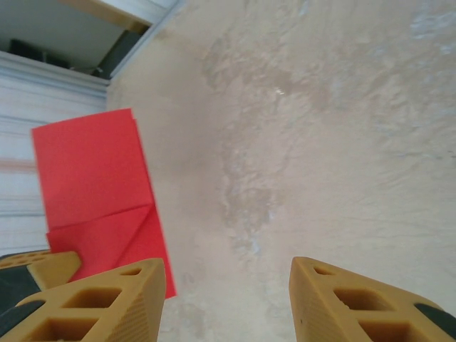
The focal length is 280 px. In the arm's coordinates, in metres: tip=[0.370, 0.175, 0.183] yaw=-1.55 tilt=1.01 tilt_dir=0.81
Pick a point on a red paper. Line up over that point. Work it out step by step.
Red paper: pixel (102, 214)
Where the gripper would land: (405, 241)
Gap right in the image ≈ -0.206 m
Gap up in the image ≈ 0.020 m
Image right, in the arm's axes = (cos(yaw), sin(yaw)) = (cos(-1.55), sin(-1.55)) = (0.021, -1.000)
Image up, in the arm's axes = (-sin(yaw), cos(yaw)) = (1.000, 0.021)
Move = gap right × image right + gap up × image up = -0.206 × (0.021, -1.000) + 0.020 × (1.000, 0.021) = (0.016, 0.206) m
Target = tip + move = (0.370, 0.175) + (0.016, 0.206) = (0.386, 0.381) m
Distance to move = √(0.016² + 0.206²) = 0.207 m
Already lined up (within 0.02 m)? 0.207 ≥ 0.02, so no
